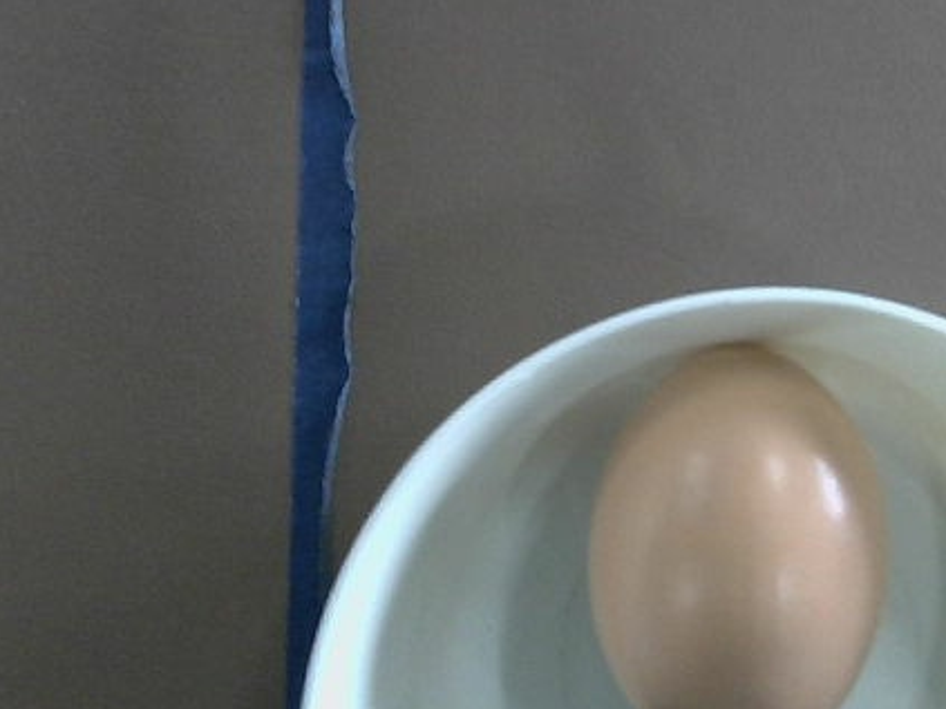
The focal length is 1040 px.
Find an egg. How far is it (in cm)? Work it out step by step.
Position in the image: (739, 520)
Edge pixels: (589, 555), (884, 555)
Apparent size = 884 - 589 = 295 px
Real size: about 4.4 cm
Depth = focal length * real size / apparent size = 1040 * 4.4 / 295 = 15.5 cm
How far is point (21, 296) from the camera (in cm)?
18.4
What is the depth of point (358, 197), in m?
0.185
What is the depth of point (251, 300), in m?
0.184
